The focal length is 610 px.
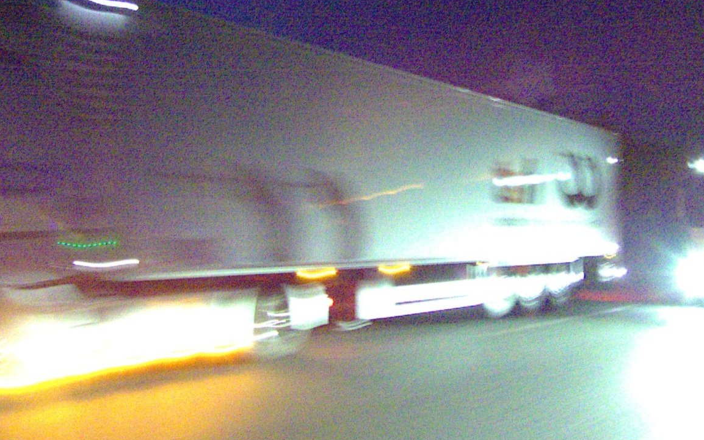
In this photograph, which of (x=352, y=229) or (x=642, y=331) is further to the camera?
(x=642, y=331)

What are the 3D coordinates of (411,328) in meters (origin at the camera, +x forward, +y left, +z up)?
(10.34, -0.96, -1.74)

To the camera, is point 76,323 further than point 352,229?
No

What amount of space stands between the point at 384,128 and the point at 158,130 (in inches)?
150

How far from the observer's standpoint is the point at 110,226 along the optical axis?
5.93m

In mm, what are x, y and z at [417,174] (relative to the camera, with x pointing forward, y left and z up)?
(9681, -981, 668)

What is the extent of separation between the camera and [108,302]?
5842 mm

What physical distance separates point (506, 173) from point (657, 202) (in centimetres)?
4908

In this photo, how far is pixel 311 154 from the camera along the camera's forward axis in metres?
7.95

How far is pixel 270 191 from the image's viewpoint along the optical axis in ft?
24.3

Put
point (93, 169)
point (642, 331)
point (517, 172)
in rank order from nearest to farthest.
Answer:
point (93, 169) → point (642, 331) → point (517, 172)

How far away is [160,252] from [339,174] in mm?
2954

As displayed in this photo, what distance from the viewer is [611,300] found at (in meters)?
15.6

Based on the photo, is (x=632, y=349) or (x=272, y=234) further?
(x=632, y=349)

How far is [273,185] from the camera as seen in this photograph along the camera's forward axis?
743cm

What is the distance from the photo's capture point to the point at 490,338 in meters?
9.39

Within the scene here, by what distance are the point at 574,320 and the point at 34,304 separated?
9.65 meters

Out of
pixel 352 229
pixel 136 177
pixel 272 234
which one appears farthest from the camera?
pixel 352 229

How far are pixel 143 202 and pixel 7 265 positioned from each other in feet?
5.27

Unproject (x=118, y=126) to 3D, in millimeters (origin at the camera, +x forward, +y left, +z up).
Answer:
(6261, 2506, 978)

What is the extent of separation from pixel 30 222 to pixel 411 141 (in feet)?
19.3

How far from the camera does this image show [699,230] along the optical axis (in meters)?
15.3

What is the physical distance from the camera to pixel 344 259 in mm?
8372
